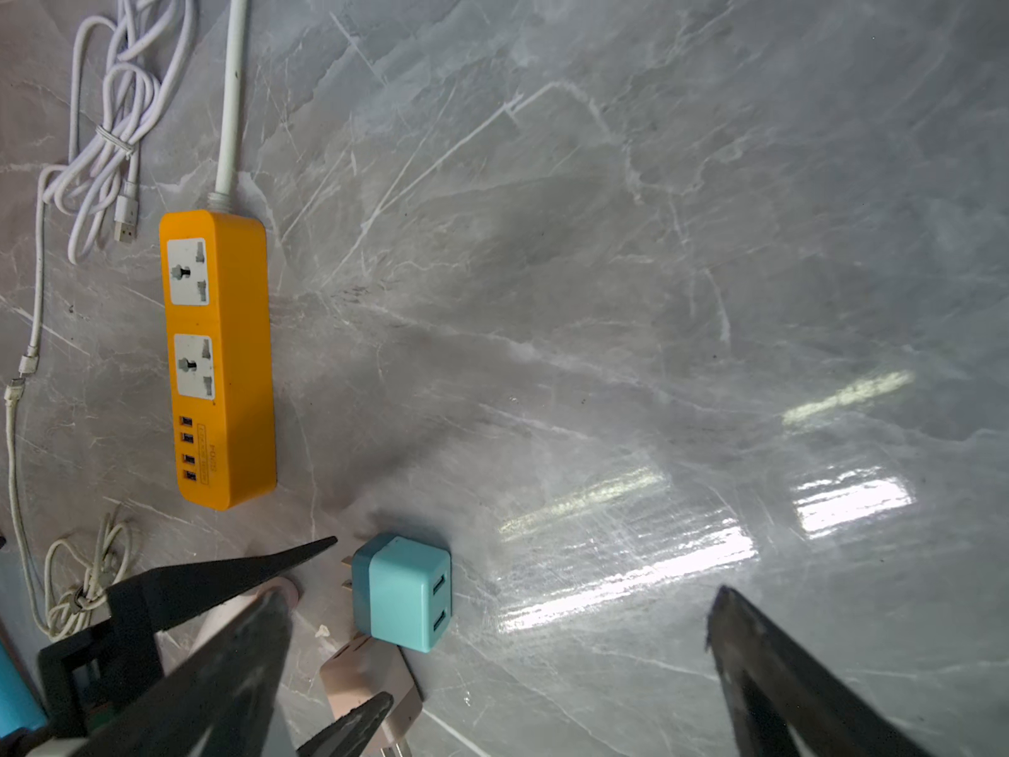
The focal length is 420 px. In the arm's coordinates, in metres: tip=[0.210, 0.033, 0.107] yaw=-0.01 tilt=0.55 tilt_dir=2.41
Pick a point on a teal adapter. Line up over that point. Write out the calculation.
Teal adapter: at (405, 592)
Spot straight below the gripper: (596, 470)
Gap right in the image ~ -0.085 m
Gap up in the image ~ -0.064 m
Image right, in the arm's axes = (cos(yaw), sin(yaw)) = (cos(-0.01), sin(-0.01)) = (1.000, -0.010)
Image up, in the arm's axes = (-sin(yaw), cos(yaw)) = (0.010, 1.000)
Move = gap right * image right + gap up * image up = -0.085 * (1.000, -0.010) + (-0.064) * (0.010, 1.000) = (-0.086, -0.063) m
Goal = tip + move = (0.210, 0.033) + (-0.086, -0.063) = (0.124, -0.030) m
Distance to move = sqrt((-0.086)**2 + (-0.063)**2) = 0.107 m
Lined up already (within 0.02 m)? 0.107 >= 0.02, so no
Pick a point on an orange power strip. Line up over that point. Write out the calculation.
Orange power strip: at (220, 366)
Spot straight below the gripper: (596, 470)
Gap right in the image ~ -0.203 m
Gap up in the image ~ 0.034 m
Image right, in the arm's axes = (cos(yaw), sin(yaw)) = (cos(-0.01), sin(-0.01)) = (1.000, -0.010)
Image up, in the arm's axes = (-sin(yaw), cos(yaw)) = (0.010, 1.000)
Move = gap right * image right + gap up * image up = -0.203 * (1.000, -0.010) + 0.034 * (0.010, 1.000) = (-0.203, 0.036) m
Goal = tip + move = (0.210, 0.033) + (-0.203, 0.036) = (0.007, 0.069) m
Distance to move = sqrt((-0.203)**2 + 0.036**2) = 0.206 m
Lined up already (within 0.02 m)? 0.206 >= 0.02, so no
